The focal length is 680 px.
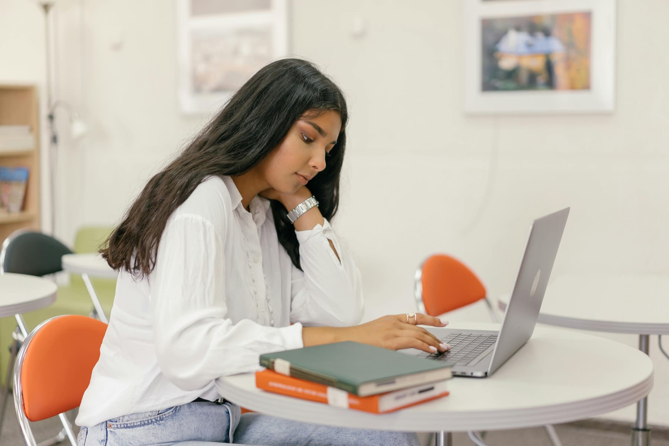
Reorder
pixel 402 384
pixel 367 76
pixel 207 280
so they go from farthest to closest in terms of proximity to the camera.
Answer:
pixel 367 76, pixel 207 280, pixel 402 384

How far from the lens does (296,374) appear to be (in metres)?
1.04

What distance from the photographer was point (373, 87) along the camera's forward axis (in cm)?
354

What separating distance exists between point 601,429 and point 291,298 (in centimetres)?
207

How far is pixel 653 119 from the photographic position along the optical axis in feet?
9.76

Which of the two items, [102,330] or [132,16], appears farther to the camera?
[132,16]

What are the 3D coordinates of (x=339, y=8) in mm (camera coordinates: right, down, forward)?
(25, -1133, 3600)

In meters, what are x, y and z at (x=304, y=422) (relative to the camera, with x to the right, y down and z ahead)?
(-0.07, 0.43, 1.47)

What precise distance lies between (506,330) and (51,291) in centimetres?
172

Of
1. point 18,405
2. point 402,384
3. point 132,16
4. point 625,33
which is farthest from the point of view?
point 132,16

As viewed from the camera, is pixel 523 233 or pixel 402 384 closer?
pixel 402 384

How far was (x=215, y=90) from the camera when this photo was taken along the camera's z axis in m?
3.97

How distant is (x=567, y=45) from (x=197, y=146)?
85.5 inches

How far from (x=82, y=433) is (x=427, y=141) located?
2.44 meters

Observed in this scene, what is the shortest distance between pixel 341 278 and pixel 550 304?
69 centimetres

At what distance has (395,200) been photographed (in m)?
3.56

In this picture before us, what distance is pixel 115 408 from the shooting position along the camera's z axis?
132 cm

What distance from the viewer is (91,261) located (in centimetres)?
302

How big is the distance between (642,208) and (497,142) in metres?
0.71

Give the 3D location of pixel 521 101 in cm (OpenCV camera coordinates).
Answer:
(88, -57, 319)

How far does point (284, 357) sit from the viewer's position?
109cm

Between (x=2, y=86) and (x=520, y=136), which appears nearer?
(x=520, y=136)

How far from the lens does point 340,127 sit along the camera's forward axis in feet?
5.25
